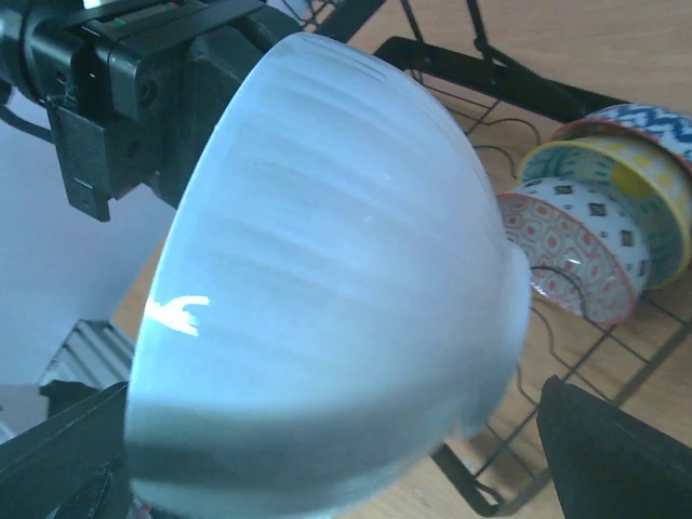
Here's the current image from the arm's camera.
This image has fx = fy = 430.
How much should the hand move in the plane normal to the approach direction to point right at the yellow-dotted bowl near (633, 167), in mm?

161 mm to the right, 14 mm up.

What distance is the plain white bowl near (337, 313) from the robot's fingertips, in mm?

38 mm.

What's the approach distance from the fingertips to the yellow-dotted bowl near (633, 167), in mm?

165 mm.

